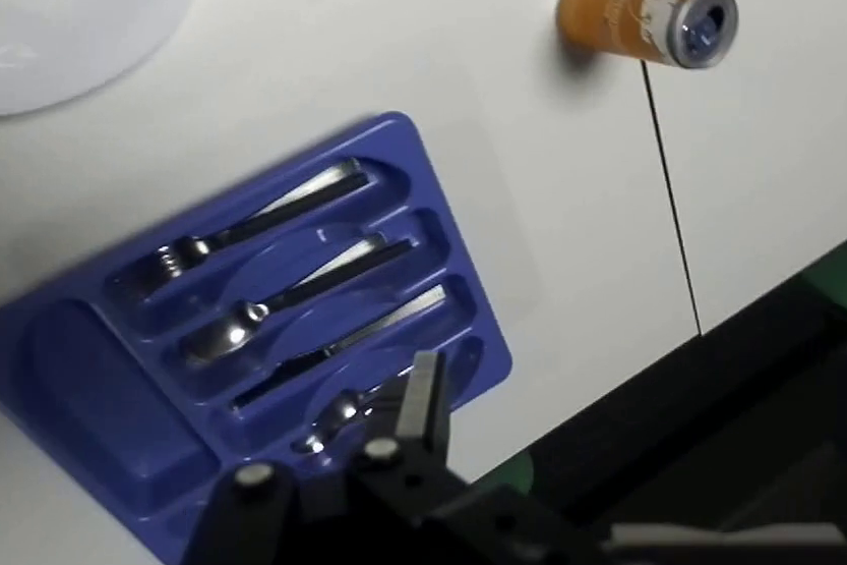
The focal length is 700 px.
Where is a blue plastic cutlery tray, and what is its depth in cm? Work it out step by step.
Location: (102, 362)
Opposite edges: (52, 456), (459, 237)
Span in pixels = √((459 − 52)² + (456 − 237)²) = 462 px
True span ≈ 35.5 cm
Distance from the camera = focal length × true span ÷ span in pixels = 700 × 35.5 ÷ 462 = 53.8 cm
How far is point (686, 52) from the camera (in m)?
0.508
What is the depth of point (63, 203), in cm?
48.3
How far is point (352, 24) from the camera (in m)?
0.519
